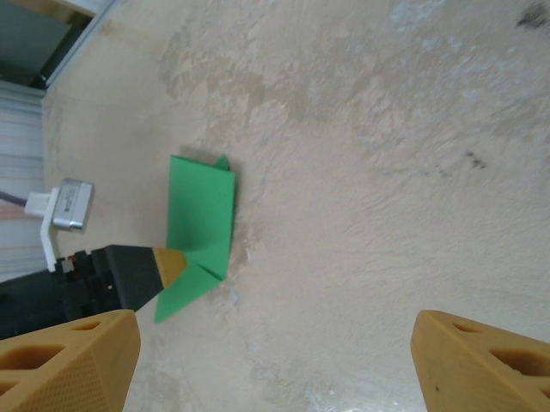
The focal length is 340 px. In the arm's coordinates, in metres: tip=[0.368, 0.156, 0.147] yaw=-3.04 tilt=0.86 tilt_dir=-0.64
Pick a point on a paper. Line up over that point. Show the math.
Paper: pixel (201, 192)
Going straight down, the gripper lands at: (428, 274)
Gap right in the picture ~ -0.201 m
Gap up in the picture ~ 0.061 m
Picture right, in the arm's axes = (cos(yaw), sin(yaw)) = (cos(-3.04), sin(-3.04)) = (-0.995, -0.101)
Picture up, in the arm's axes = (-sin(yaw), cos(yaw)) = (0.101, -0.995)
Move = gap right * picture right + gap up * picture up = -0.201 * (-0.995, -0.101) + 0.061 * (0.101, -0.995) = (0.206, -0.040) m
Goal = tip + move = (0.368, 0.156) + (0.206, -0.040) = (0.574, 0.116) m
Length of the move = sqrt(0.206**2 + (-0.040)**2) = 0.210 m
Lined up already (within 0.02 m)? 0.210 >= 0.02, so no
